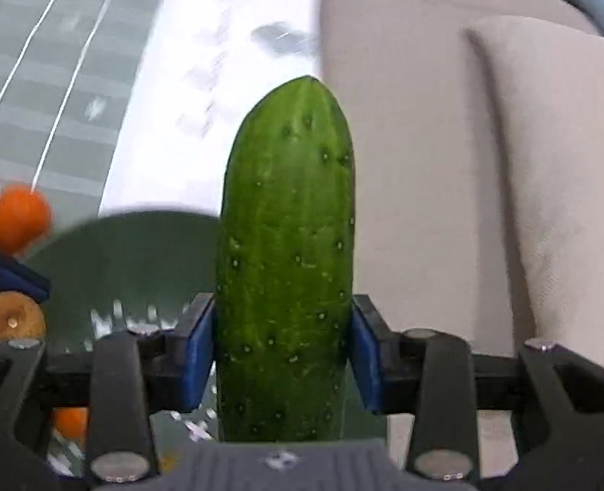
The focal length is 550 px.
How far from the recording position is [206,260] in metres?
0.292

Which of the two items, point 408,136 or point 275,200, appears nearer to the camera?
point 275,200

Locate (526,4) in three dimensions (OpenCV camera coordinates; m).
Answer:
(0.344, -0.354, 0.723)

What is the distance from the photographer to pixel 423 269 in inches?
16.21

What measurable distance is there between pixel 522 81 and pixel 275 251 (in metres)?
0.442

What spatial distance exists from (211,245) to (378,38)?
357 mm

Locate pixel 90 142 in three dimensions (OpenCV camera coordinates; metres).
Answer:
(-0.152, -0.072, 0.370)

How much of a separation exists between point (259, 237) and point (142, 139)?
0.958 ft

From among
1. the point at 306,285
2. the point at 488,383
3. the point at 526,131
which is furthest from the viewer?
the point at 526,131

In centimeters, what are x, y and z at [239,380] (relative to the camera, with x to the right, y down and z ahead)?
(-1.4, 3.1, 12.4)

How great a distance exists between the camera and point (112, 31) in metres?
0.430

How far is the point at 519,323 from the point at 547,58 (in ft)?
0.871

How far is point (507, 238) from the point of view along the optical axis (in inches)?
17.63

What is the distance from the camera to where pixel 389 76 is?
20.22 inches

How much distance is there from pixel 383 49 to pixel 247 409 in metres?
0.482

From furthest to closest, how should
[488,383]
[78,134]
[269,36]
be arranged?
1. [269,36]
2. [78,134]
3. [488,383]

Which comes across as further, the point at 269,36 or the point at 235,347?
the point at 269,36

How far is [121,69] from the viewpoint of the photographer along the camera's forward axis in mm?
411

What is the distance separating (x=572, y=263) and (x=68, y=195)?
352 mm

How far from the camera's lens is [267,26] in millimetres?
499

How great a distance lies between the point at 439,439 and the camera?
66 millimetres

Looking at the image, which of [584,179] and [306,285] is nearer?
[306,285]

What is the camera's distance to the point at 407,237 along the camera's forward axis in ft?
1.383
